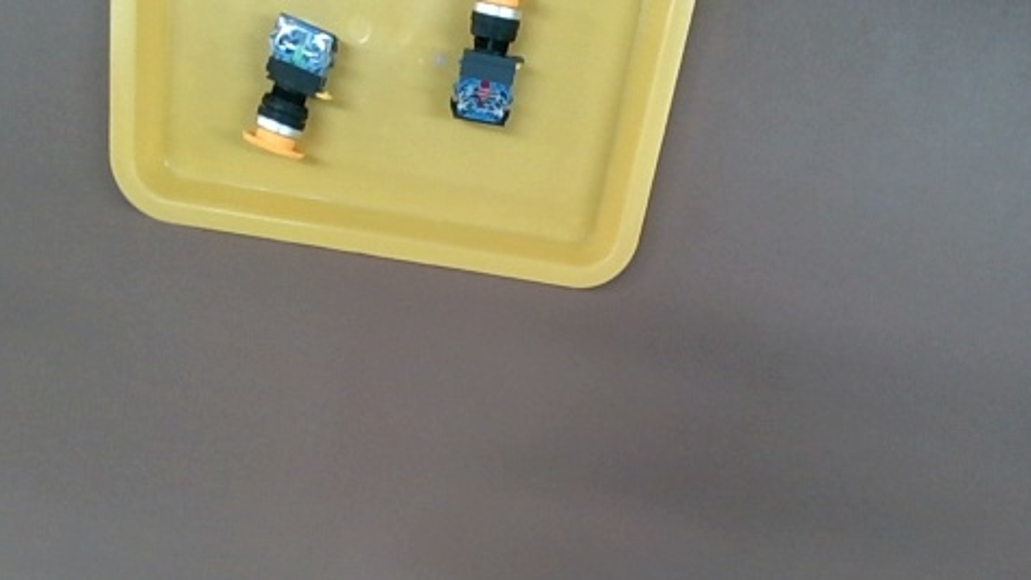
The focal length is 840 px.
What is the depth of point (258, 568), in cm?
65.9
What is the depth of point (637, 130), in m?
0.537
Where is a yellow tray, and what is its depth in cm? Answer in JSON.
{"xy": [438, 213], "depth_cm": 56.4}
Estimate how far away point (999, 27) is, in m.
0.536
